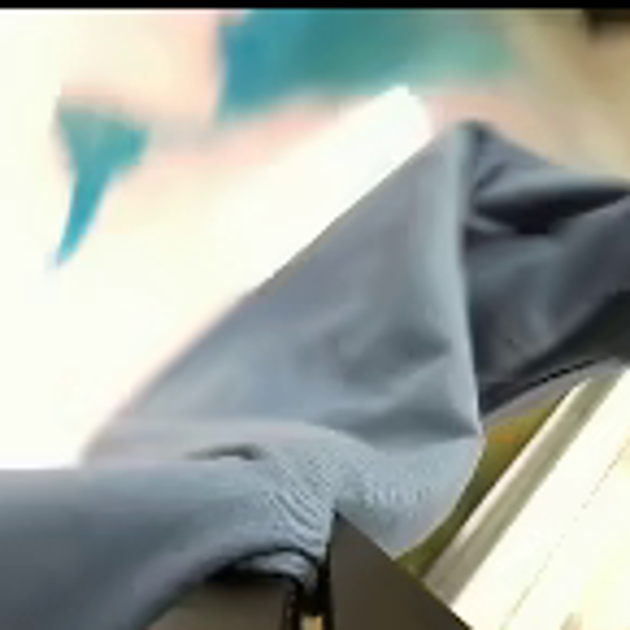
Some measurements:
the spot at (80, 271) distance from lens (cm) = 69
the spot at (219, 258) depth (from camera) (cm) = 76
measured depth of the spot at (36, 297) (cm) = 66
